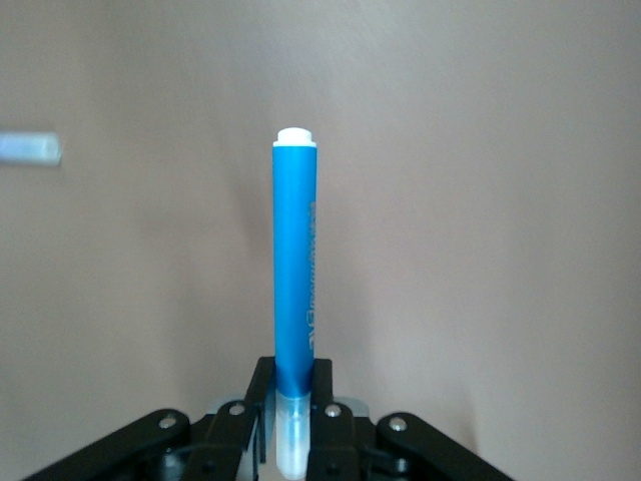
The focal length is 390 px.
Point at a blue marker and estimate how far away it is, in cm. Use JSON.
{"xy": [294, 149], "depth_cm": 12.1}
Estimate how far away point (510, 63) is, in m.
0.219
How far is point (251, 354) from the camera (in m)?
0.259
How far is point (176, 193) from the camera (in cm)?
23.5
